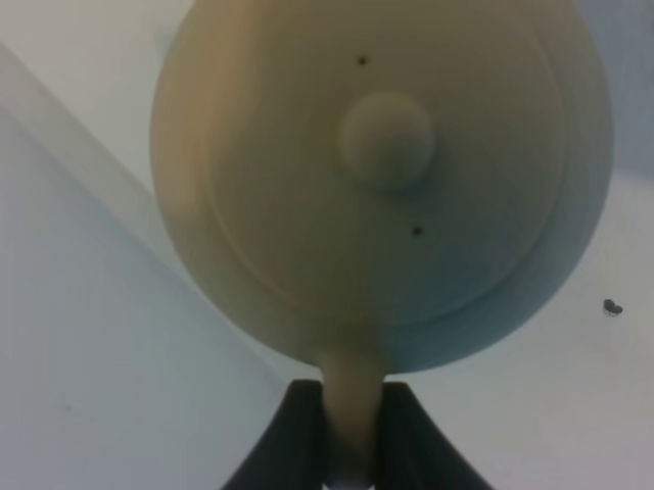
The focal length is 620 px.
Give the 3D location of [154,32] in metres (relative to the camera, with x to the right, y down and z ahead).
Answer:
(-0.065, -0.080, 0.237)

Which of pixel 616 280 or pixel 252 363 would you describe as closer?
pixel 616 280

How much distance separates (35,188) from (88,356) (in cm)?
8.7

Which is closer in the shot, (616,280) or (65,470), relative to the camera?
(616,280)

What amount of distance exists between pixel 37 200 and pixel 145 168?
0.05 metres

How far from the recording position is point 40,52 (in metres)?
0.27

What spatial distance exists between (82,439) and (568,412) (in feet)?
0.78

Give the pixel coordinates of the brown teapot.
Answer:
(387, 184)

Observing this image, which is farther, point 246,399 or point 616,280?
point 246,399

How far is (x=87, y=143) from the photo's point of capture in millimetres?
291

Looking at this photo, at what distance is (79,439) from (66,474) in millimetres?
19

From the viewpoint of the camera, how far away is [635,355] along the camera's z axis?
0.25 metres

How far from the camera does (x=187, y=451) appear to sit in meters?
0.35

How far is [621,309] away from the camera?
9.28 inches

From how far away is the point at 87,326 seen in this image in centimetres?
31.1

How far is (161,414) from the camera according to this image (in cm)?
33.8

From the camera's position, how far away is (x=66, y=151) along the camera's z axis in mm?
297

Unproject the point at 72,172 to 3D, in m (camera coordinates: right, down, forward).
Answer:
(-0.120, -0.033, 0.298)
